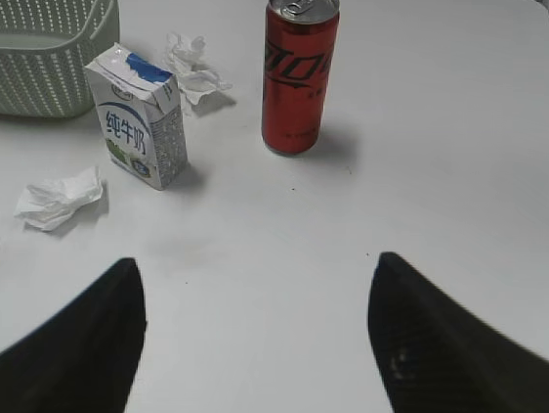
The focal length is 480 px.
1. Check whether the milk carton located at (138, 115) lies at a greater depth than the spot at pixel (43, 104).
No.
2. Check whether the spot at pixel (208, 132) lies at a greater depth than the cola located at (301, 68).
Yes.
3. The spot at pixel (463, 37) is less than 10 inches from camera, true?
No.
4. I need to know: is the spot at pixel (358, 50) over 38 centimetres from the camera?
Yes.
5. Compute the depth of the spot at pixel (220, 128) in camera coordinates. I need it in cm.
Close to 48.4 centimetres.
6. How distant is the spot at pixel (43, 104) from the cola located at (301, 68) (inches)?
Somewhere around 9.8 inches.
